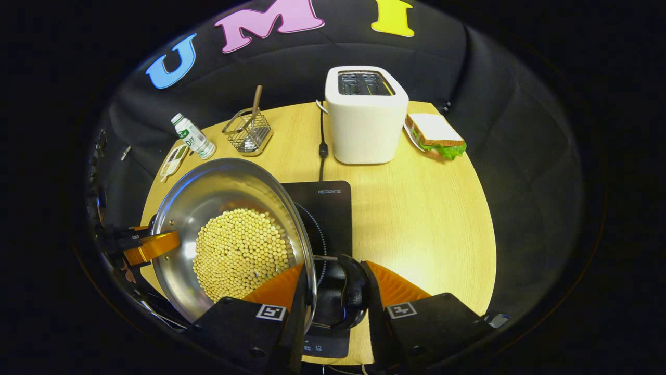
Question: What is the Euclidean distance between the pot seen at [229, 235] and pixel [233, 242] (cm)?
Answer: 1.4 centimeters

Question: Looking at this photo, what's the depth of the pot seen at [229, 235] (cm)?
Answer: 18.7 centimeters

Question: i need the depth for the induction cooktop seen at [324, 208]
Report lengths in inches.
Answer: 9.5 inches

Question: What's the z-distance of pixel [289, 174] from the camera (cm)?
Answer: 34.6 centimeters

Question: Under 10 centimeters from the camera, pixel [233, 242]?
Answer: no

